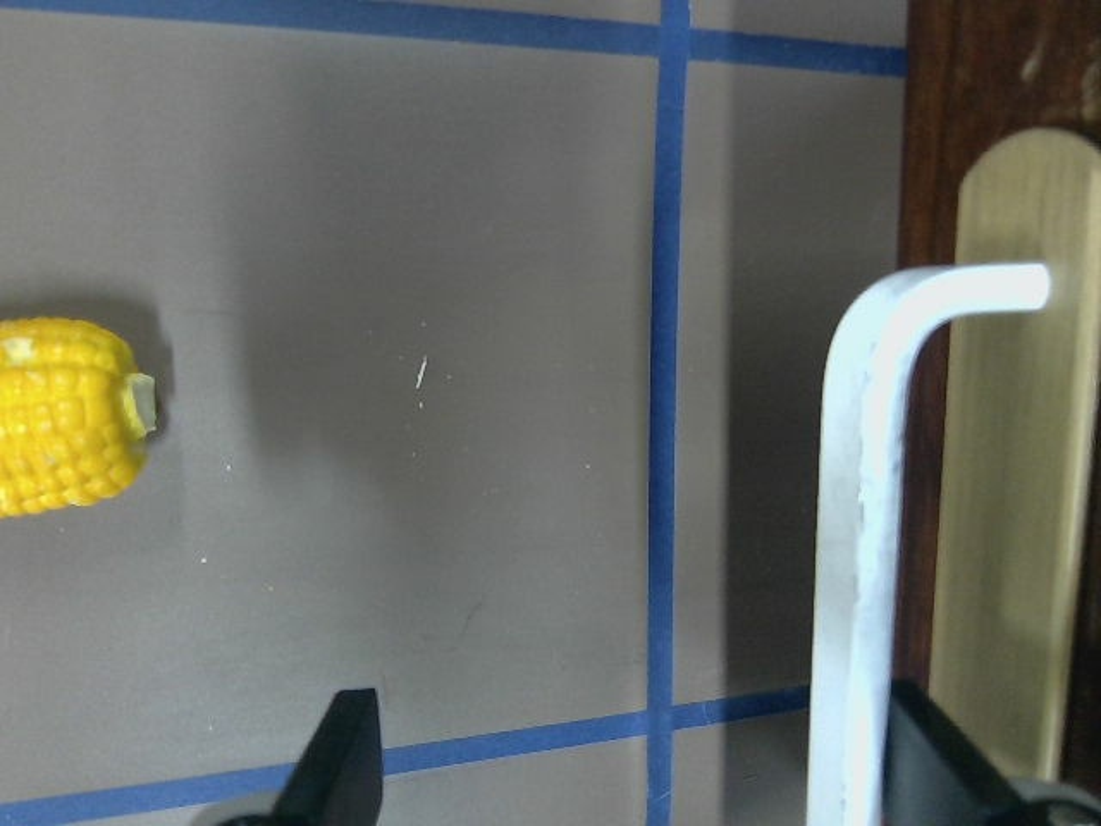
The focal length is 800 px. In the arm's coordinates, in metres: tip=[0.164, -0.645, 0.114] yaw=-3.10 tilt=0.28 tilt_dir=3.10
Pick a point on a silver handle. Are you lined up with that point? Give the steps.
Silver handle: at (854, 518)
Going straight down, the gripper lands at: (501, 543)
Error right in the image ≈ 0.027 m
Error up in the image ≈ 0.045 m
Image right, in the arm's axes = (cos(yaw), sin(yaw)) = (cos(-3.10), sin(-3.10)) = (-0.999, -0.042)
Image up, in the arm's axes = (-sin(yaw), cos(yaw)) = (0.042, -0.999)
Move = error right × image right + error up × image up = 0.027 × (-0.999, -0.042) + 0.045 × (0.042, -0.999) = (-0.025, -0.046) m
Goal = tip + move = (0.164, -0.645) + (-0.025, -0.046) = (0.139, -0.691) m
Length of the move = √((-0.025)² + (-0.046)²) = 0.052 m
Lined up (within 0.02 m)? 0.052 ≥ 0.02, so no
